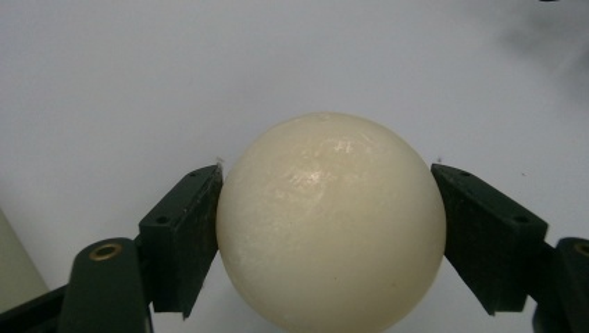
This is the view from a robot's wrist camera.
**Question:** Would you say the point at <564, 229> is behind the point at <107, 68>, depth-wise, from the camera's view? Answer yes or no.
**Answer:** No.

